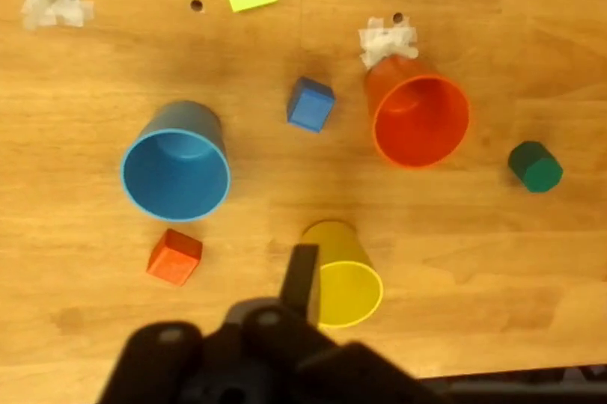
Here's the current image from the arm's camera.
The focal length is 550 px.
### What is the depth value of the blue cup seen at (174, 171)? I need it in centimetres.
46.1 centimetres

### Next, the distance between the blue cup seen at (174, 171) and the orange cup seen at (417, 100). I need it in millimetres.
218 millimetres

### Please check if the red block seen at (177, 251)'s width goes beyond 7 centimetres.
no

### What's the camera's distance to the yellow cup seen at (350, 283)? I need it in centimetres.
52.6 centimetres

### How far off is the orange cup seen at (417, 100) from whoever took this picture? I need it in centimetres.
48.9 centimetres

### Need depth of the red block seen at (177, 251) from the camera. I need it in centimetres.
50.4 centimetres

